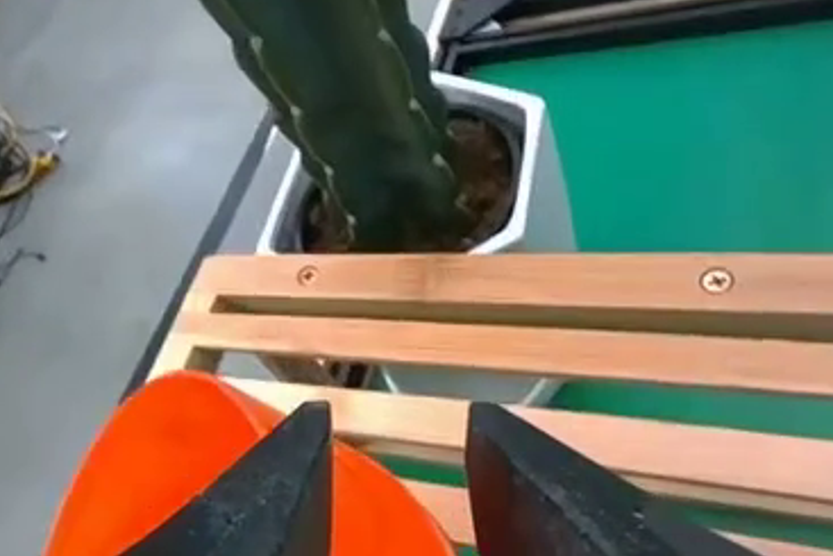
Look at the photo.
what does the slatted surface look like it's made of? Light-coloured wood
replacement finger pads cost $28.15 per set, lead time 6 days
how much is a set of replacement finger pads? $28.15 per set
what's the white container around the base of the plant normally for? It's a planter, used to hold soil and a growing plant.
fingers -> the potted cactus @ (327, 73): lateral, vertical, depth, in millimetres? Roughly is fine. Go 13 millimeters left, 43 millimeters up and 176 millimeters forward.
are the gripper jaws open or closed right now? The gripper is open, with a gap between the two jaws.
